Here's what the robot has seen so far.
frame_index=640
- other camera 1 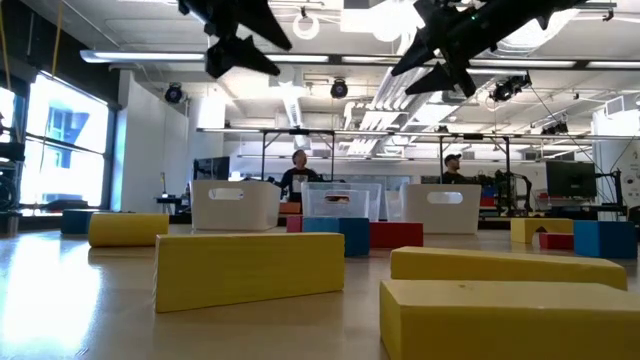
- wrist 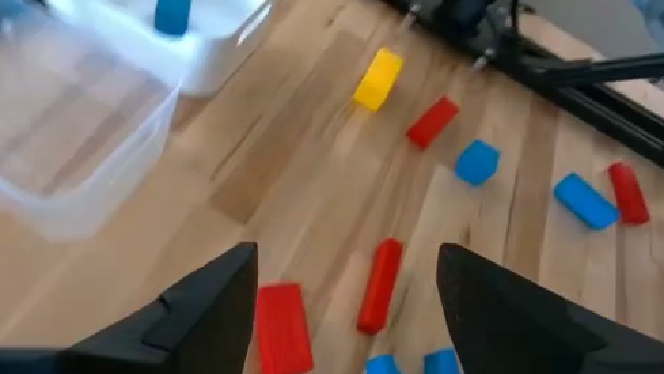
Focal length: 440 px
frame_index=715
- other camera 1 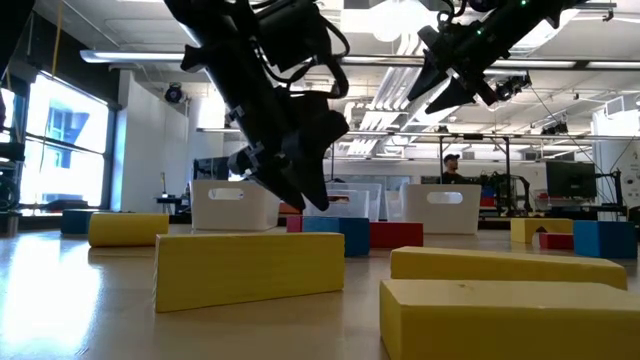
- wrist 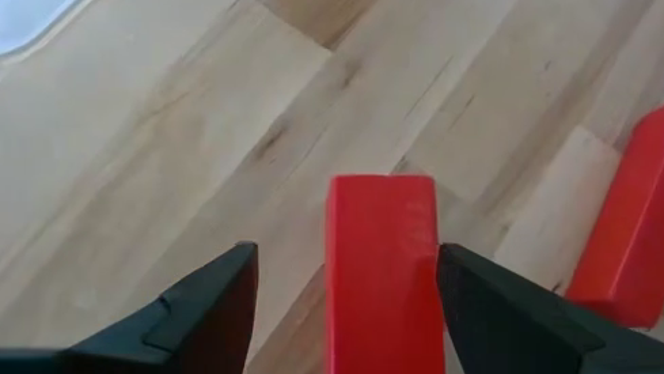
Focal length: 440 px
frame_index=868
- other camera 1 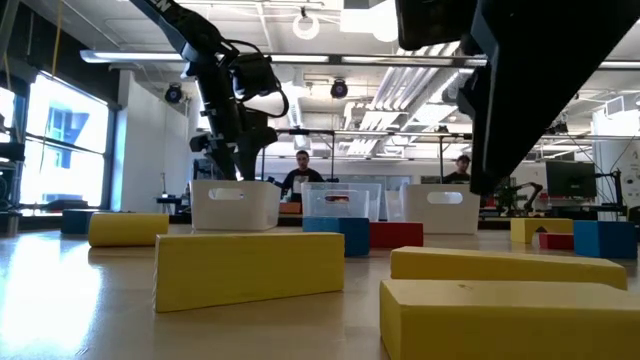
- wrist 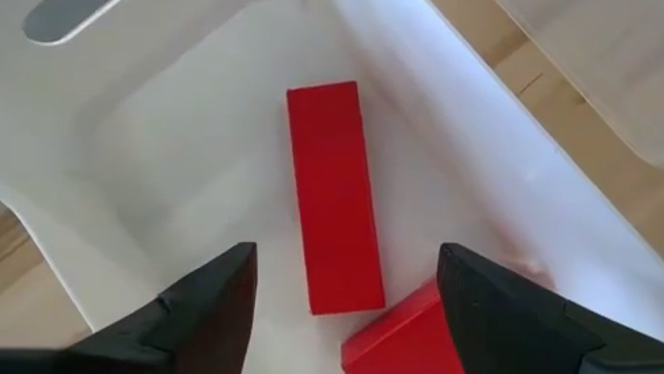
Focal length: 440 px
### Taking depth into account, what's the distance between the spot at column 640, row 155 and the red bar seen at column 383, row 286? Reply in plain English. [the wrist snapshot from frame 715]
The straight-line distance between the spot at column 640, row 155 and the red bar seen at column 383, row 286 is 101 millimeters.

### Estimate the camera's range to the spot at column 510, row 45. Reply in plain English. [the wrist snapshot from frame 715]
The spot at column 510, row 45 appears at a camera distance of 172 millimeters.

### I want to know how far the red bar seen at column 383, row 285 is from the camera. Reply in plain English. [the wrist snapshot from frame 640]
The depth of the red bar seen at column 383, row 285 is 344 millimeters.

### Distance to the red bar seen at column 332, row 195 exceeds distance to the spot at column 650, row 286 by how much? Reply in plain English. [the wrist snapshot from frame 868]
The camera's distance to the red bar seen at column 332, row 195 is greater than its distance to the spot at column 650, row 286 by 69 millimeters.

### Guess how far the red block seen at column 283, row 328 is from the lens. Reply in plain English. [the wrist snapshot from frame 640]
The z-distance from the camera to the red block seen at column 283, row 328 is 294 millimeters.

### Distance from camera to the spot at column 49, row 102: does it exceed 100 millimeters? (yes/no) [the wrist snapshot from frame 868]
Yes

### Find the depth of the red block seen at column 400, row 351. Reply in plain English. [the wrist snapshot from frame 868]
Looking through the camera, the red block seen at column 400, row 351 is about 158 millimeters away.

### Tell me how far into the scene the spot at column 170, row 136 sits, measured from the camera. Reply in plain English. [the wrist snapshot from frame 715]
The distance between the camera and the spot at column 170, row 136 comes out to 155 millimeters.

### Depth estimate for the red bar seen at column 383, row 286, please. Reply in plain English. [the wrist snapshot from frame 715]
Seen from the camera, the red bar seen at column 383, row 286 lies at a depth of 114 millimeters.

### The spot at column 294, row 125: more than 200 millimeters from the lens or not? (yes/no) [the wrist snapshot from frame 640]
Yes

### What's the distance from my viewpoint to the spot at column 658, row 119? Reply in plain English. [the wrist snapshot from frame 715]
The range from the camera to the spot at column 658, row 119 is 149 millimeters.

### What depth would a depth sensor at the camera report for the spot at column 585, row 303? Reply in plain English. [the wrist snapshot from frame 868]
Seen from the camera, the spot at column 585, row 303 lies at a depth of 139 millimeters.

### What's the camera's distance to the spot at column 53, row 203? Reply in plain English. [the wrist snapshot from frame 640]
The picture puts the spot at column 53, row 203 at a depth of 310 millimeters.

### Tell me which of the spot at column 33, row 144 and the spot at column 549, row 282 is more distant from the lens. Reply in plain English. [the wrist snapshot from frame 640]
Checking the spot at column 33, row 144 against the spot at column 549, row 282, the farther from the camera turns out to be the spot at column 549, row 282.

